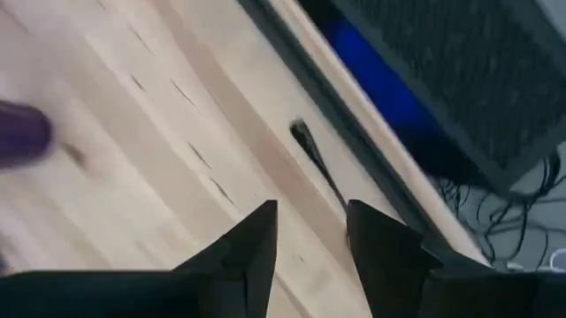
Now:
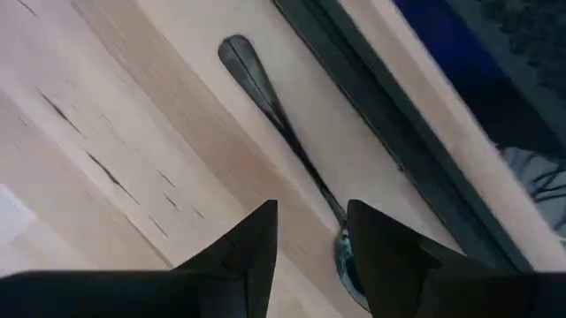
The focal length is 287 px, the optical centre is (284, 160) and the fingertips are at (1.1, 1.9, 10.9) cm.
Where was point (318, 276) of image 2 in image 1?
[336, 251]
